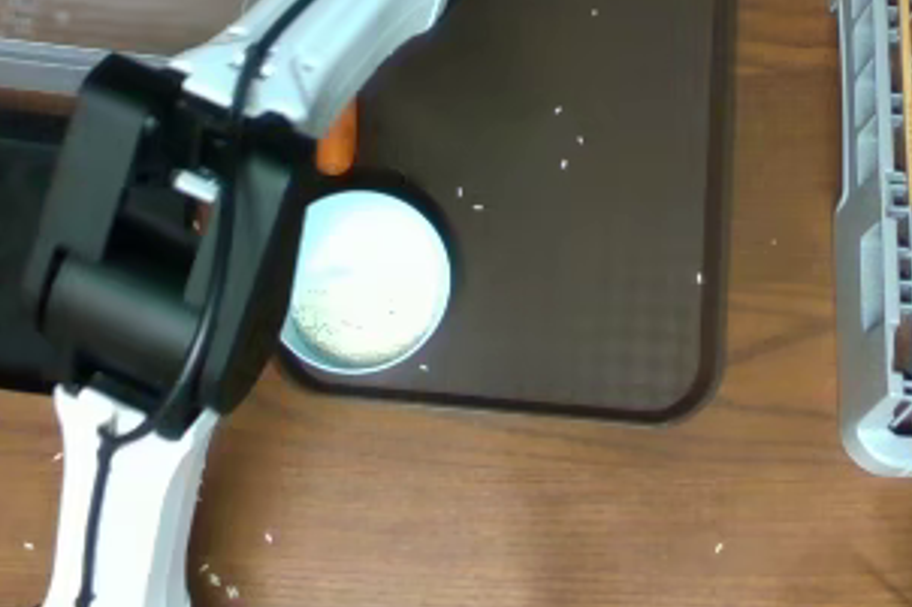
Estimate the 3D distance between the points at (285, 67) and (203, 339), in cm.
11.3
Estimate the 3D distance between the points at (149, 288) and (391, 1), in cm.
17.1
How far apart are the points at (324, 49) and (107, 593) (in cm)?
27.2
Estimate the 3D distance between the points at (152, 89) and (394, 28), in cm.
14.4
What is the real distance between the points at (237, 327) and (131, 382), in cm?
5.8
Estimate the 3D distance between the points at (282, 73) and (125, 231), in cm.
8.9
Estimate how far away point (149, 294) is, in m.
0.535
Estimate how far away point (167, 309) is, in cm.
53.2
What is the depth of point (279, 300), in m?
0.562
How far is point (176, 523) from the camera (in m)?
0.643
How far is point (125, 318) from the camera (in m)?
0.533
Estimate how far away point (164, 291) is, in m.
0.535
